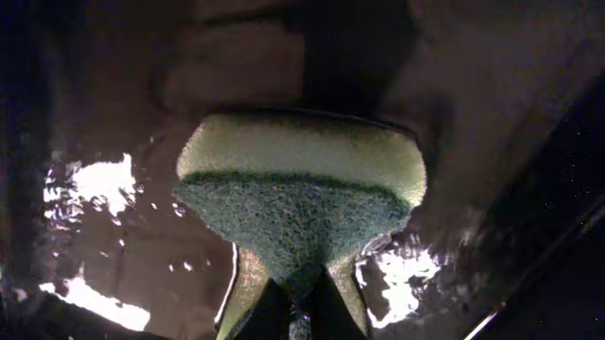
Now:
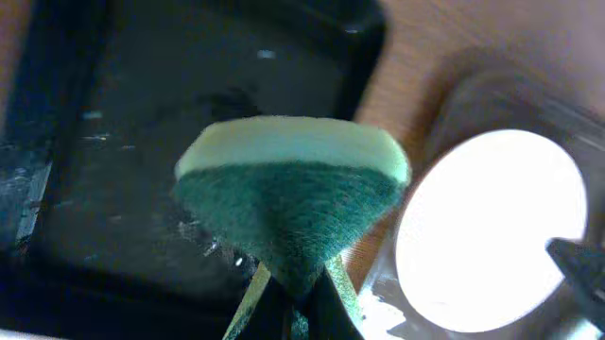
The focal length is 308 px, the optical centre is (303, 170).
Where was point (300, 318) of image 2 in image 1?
on the gripper
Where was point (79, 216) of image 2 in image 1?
[86, 318]
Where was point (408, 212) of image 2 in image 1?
out of view
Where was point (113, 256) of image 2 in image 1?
out of view
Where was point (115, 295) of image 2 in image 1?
out of view
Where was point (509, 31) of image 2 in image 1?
out of view
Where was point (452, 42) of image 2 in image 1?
out of view
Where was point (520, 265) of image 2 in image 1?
out of view
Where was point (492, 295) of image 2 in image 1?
out of view
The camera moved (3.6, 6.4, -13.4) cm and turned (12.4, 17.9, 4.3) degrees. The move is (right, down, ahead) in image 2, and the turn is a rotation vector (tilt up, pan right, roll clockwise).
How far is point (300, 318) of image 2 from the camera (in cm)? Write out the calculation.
In image 1: it moves with the camera, so can't triangulate
Estimated depth ≈ 6.6 cm
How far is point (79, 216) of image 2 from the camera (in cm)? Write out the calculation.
In image 1: (86, 318)
Lens distortion: small
Corrected for the turn = (86, 318) rotated by (-12.4, -17.9, -4.3) degrees = (-157, 531)
Disparity in y = 531 − 216 = 315 px
Pixels from centre = 531 − 170 = 361 px
Depth = (focal length × move down − pixels from centre × move ahead) / disparity = (308 × 6.4 − 361 × (-13.4)) / 315 = (1971.2 − (-4837.4)) / 315 = 6808.6 / 315 = 21.6 cm
